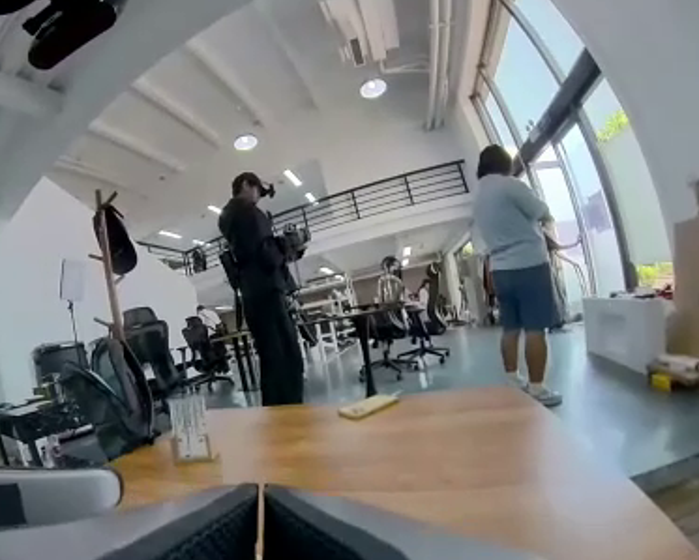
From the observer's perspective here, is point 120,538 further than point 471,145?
No

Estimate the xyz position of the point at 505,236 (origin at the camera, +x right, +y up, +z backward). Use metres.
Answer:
(0.902, 0.270, -1.685)

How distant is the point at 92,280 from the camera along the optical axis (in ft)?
8.941

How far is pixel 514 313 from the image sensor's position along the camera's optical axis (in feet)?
5.497

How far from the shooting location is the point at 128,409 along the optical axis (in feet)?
2.066

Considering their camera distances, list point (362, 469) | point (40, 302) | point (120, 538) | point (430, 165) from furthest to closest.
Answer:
point (430, 165), point (40, 302), point (362, 469), point (120, 538)

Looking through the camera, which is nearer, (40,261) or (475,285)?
(40,261)

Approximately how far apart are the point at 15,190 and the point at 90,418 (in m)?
2.424

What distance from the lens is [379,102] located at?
6.040m

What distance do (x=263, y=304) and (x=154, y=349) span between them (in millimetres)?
1486

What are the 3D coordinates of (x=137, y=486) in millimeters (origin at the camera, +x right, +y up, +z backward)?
(-381, -382, -335)

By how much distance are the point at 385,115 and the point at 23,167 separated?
6495 mm

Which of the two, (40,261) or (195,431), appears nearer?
(195,431)

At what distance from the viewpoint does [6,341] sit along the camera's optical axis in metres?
1.344

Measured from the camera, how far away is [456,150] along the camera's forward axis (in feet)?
20.632

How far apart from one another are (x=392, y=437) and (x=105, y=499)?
0.528 meters

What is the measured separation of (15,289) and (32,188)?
1.119 meters

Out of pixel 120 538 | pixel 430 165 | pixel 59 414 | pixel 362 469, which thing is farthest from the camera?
pixel 430 165

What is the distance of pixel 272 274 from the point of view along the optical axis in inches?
57.93

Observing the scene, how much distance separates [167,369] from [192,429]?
2152 millimetres

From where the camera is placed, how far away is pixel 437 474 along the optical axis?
0.365m

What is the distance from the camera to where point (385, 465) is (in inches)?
16.13

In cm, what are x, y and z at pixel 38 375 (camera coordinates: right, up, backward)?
(-297.7, -78.0, -156.1)
